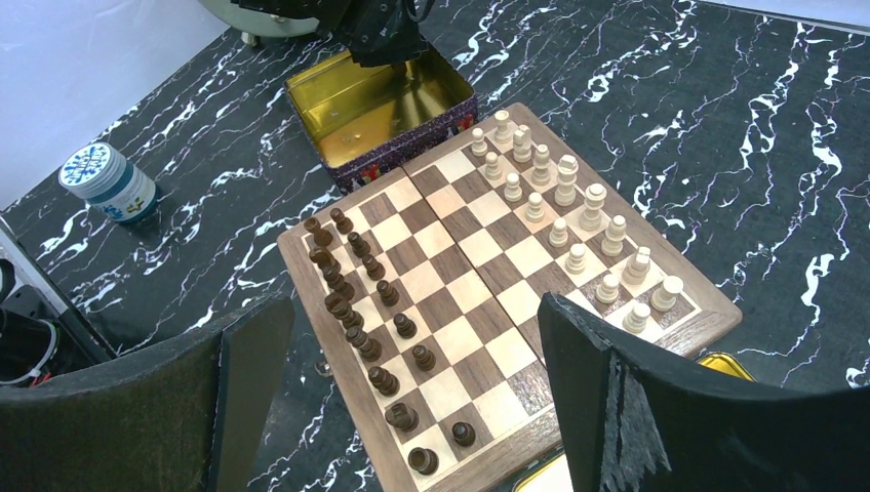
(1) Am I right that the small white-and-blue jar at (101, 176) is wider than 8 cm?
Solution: No.
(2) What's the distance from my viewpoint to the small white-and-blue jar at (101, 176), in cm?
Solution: I'd estimate 47.3 cm.
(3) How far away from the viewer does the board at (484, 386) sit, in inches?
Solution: Depth: 12.9 in.
